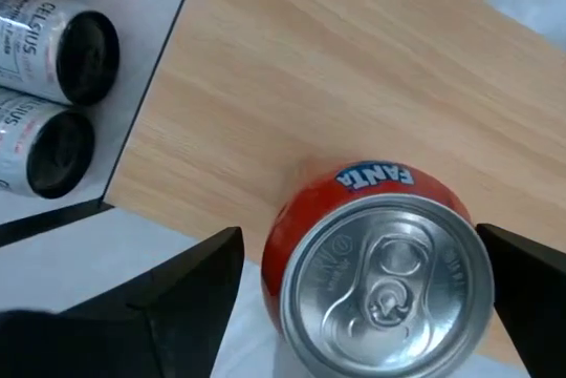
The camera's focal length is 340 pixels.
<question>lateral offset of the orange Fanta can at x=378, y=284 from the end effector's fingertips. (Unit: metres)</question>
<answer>right by 0.003 metres</answer>
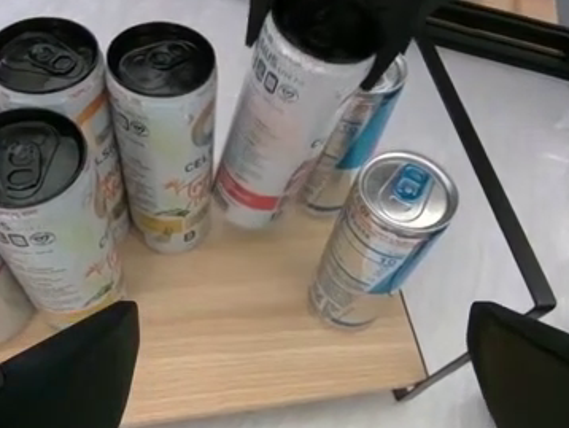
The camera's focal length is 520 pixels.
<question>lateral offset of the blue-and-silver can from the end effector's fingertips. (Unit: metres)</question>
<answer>right by 0.056 metres</answer>
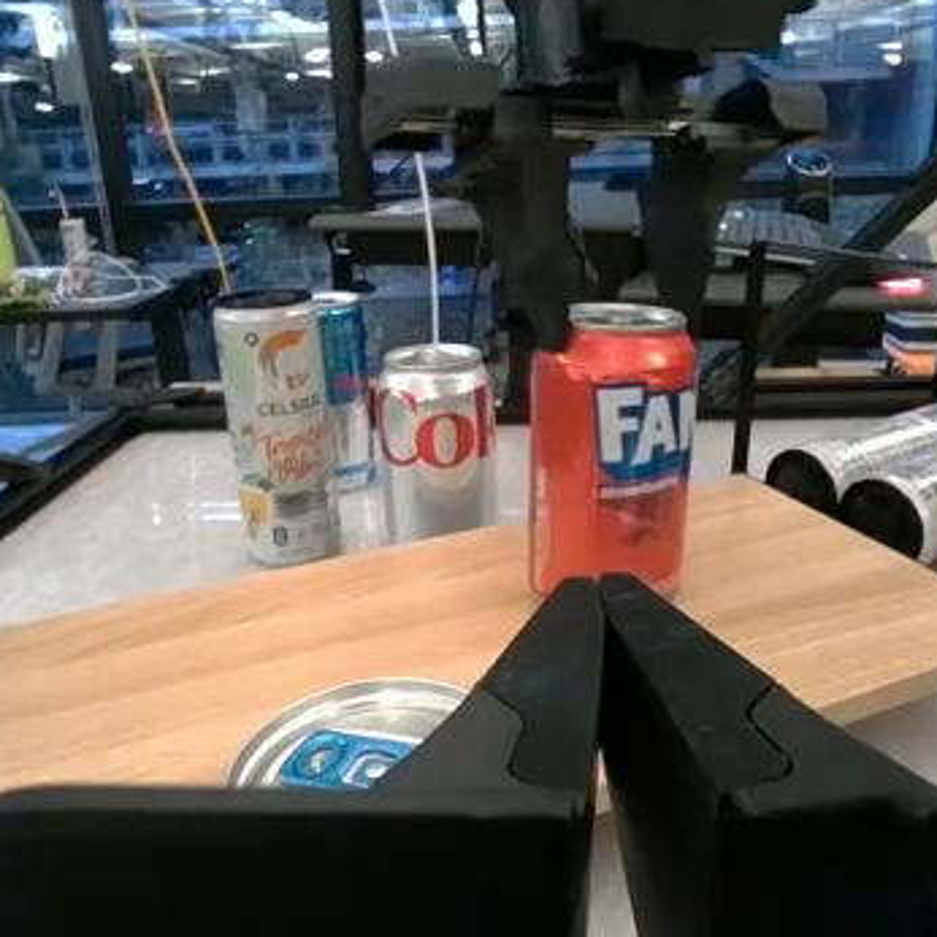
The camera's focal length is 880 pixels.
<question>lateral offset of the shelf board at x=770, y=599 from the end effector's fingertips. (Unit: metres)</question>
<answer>right by 0.104 metres</answer>
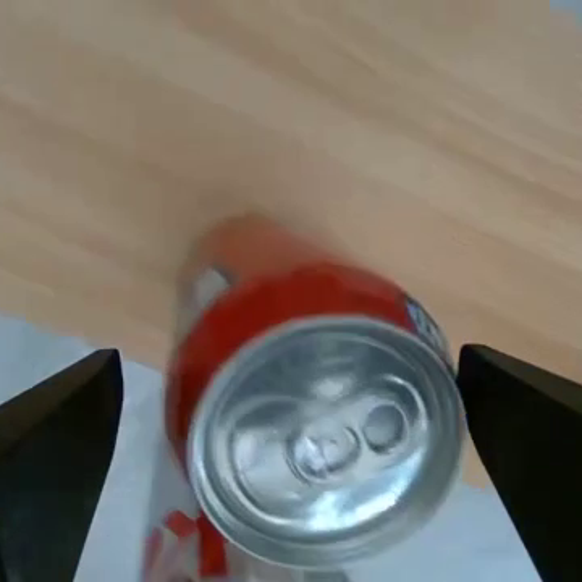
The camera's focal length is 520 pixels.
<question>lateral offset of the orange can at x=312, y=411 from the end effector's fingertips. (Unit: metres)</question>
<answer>right by 0.004 metres</answer>
